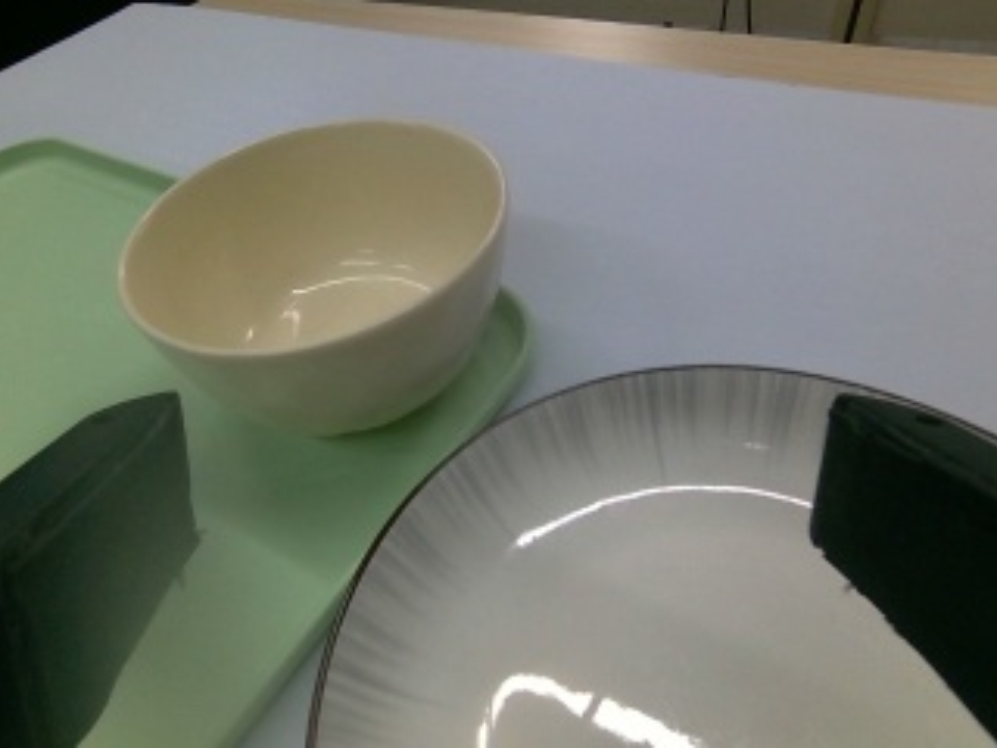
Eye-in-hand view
How wide is the bowl located at <313, 260>, so I know how far to open the claw, in centimeters? Answer: 11.5 cm
Looking at this photo, is the plate located at <602, 599> or the bowl located at <313, 260> farther from where the picture was taken? Answer: the bowl
need distance the bowl located at <313, 260> to the plate located at <602, 599>
[centimeters] Answer: 17.0 cm
